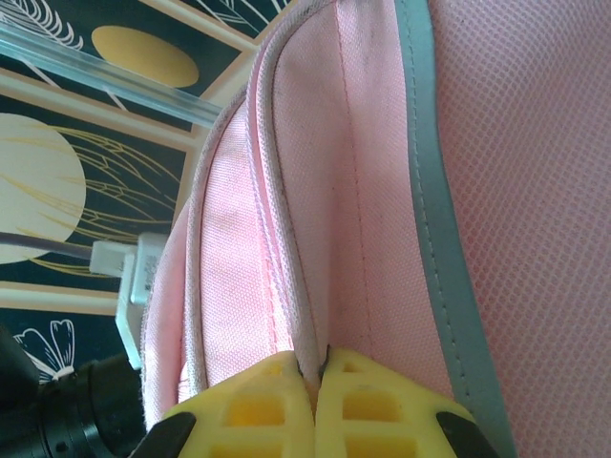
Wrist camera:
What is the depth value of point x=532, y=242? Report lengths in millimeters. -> Approx. 96mm
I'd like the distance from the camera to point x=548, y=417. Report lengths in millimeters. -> Approx. 85mm
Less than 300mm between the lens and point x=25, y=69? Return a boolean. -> False
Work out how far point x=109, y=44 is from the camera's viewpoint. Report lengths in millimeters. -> Approx. 625mm
